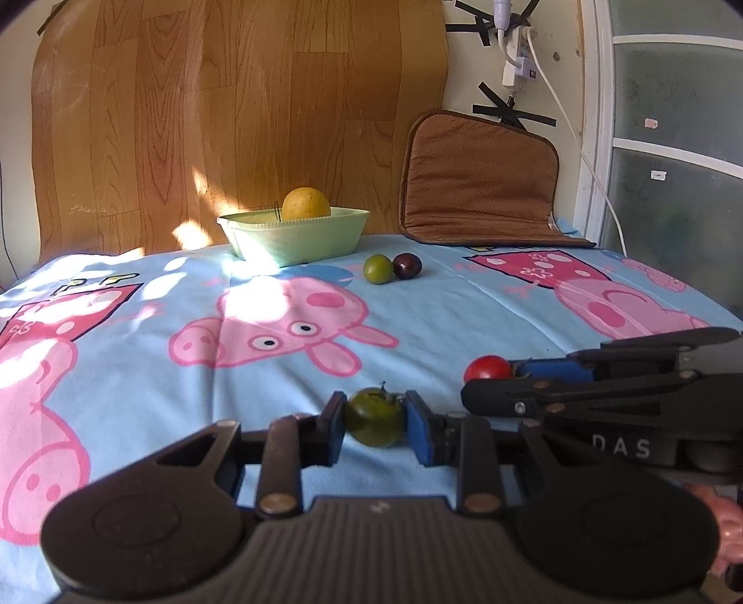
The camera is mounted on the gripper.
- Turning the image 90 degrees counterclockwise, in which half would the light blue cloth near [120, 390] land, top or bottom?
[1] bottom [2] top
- 1
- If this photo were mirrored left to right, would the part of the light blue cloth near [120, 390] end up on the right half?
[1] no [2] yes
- 2
